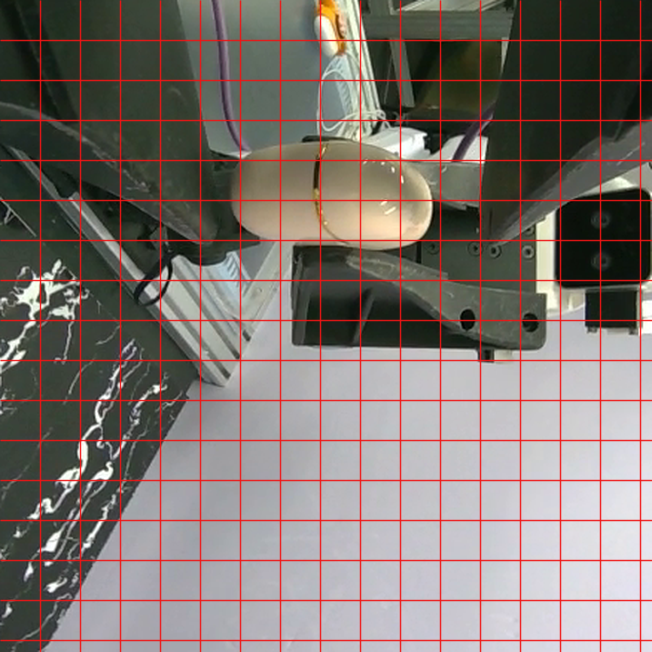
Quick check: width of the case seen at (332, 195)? approximately 2.4 centimetres
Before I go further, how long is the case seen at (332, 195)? approximately 4.9 centimetres
